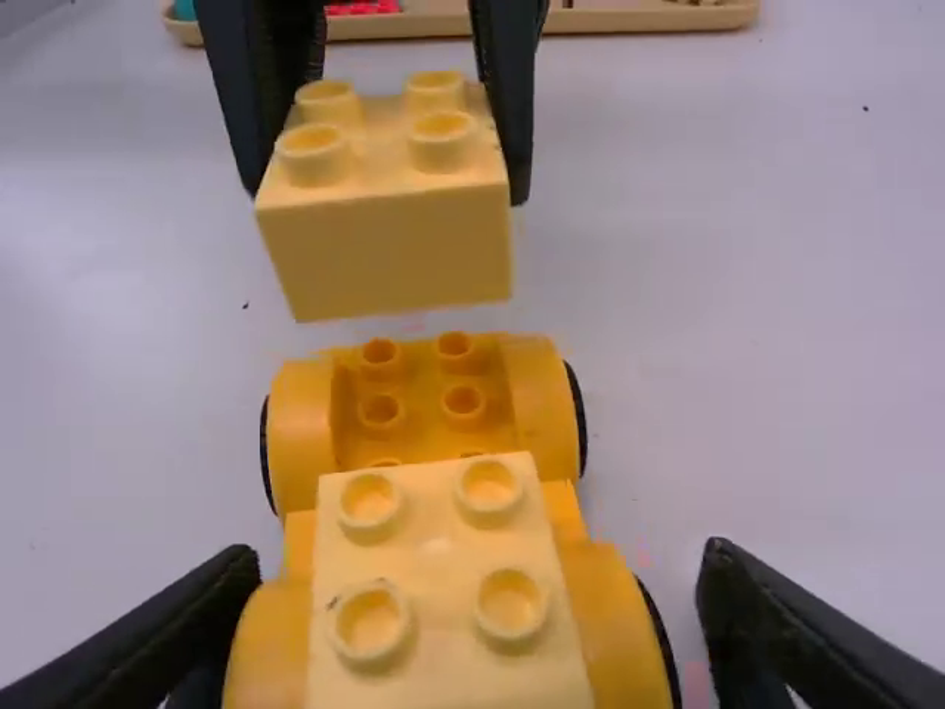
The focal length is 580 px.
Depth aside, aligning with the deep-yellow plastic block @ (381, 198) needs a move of 1 centimetre to the left and 6 centimetres up.
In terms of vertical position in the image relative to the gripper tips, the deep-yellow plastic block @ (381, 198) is further up.
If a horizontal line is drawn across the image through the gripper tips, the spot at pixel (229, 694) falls below it.
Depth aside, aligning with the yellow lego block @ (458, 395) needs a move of 0 centimetres to the left and 2 centimetres up.
